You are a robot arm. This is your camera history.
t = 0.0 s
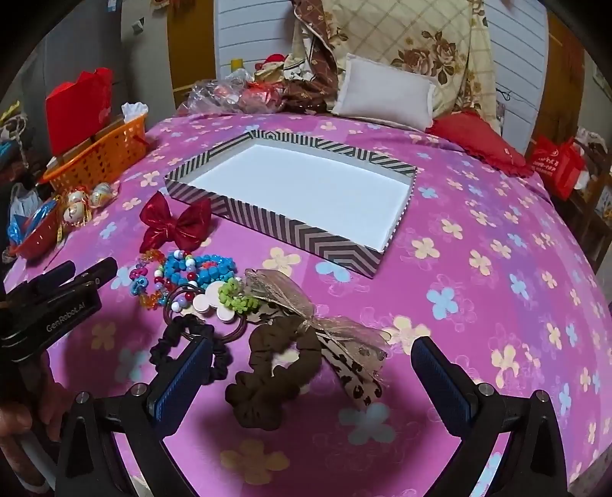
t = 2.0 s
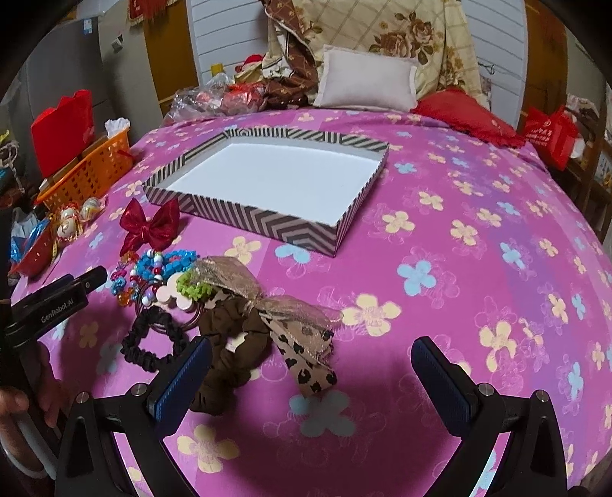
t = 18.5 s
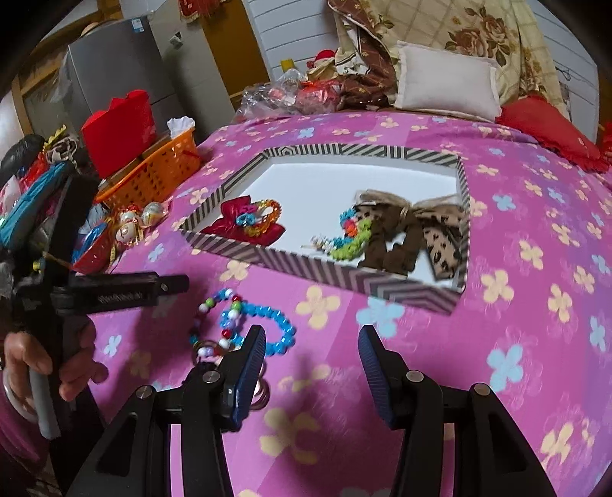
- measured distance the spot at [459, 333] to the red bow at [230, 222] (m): 0.276
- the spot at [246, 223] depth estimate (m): 0.269
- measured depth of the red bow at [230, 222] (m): 0.284
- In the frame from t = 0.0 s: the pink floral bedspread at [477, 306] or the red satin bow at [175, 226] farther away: red satin bow
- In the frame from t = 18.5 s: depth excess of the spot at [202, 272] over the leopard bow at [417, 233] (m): 0.079
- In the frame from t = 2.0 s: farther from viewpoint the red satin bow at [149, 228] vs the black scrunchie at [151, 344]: red satin bow
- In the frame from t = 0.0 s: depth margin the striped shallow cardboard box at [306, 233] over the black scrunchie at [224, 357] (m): 0.060
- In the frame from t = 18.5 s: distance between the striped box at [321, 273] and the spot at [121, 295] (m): 0.160
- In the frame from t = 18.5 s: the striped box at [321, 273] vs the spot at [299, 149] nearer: striped box at [321, 273]
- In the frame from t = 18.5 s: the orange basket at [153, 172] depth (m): 0.444
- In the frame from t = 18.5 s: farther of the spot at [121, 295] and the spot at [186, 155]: spot at [186, 155]
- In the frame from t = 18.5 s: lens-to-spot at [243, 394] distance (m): 0.074
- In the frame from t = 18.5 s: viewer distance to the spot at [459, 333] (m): 0.152
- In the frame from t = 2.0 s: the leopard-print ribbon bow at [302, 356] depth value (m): 0.133
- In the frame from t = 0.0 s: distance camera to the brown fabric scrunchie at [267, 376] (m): 0.154
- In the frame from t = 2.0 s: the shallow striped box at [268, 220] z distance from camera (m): 0.215
